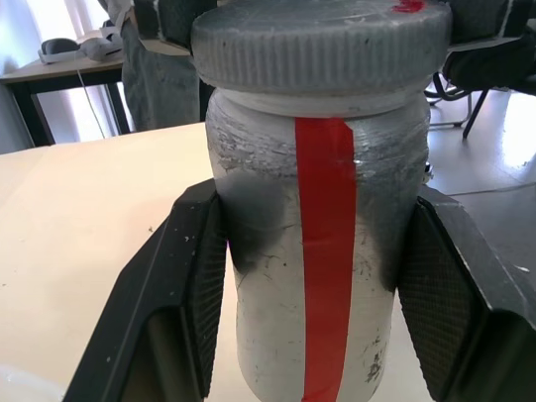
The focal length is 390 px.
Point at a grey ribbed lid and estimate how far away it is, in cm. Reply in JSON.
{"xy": [338, 40], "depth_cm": 5.6}
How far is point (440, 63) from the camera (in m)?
0.07
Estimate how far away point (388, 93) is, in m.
0.06
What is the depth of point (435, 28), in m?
0.06
